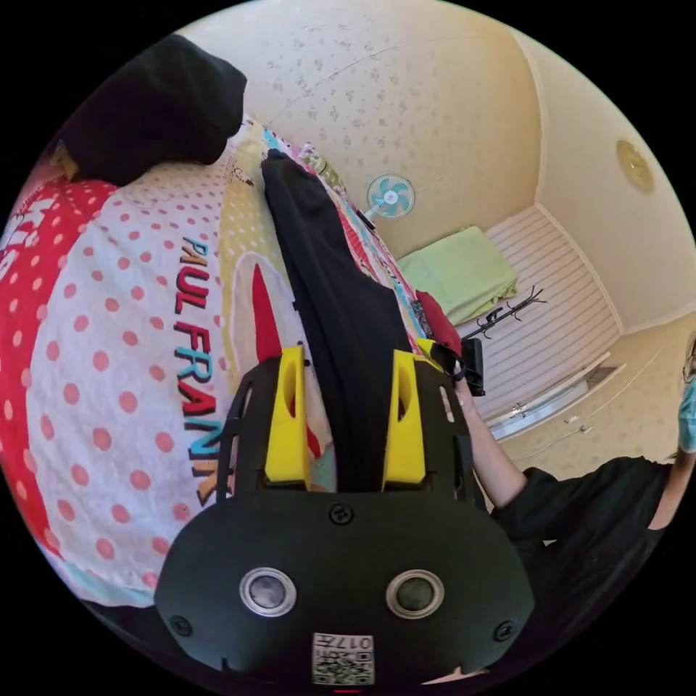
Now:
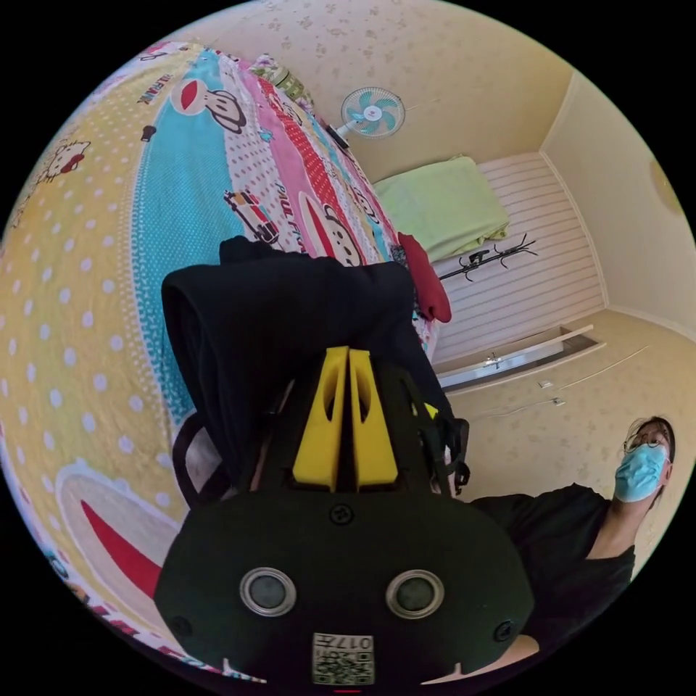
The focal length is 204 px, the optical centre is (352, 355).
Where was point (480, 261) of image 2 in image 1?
[495, 318]
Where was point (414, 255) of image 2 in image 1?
[429, 305]
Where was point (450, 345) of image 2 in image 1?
[479, 405]
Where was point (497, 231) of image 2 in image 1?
[508, 288]
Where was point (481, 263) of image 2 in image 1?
[496, 320]
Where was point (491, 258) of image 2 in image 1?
[505, 314]
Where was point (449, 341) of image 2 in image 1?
[475, 400]
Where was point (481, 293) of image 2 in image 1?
[500, 350]
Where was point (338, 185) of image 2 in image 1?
[368, 251]
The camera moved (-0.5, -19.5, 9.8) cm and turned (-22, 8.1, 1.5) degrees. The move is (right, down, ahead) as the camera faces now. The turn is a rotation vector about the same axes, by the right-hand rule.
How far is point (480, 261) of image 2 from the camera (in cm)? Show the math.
In image 1: (495, 318)
Lens distortion: too large to triangulate
Depth ≈ 169.2 cm
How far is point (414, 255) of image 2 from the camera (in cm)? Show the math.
In image 1: (429, 305)
Lens distortion: too large to triangulate
Depth ≈ 70.4 cm
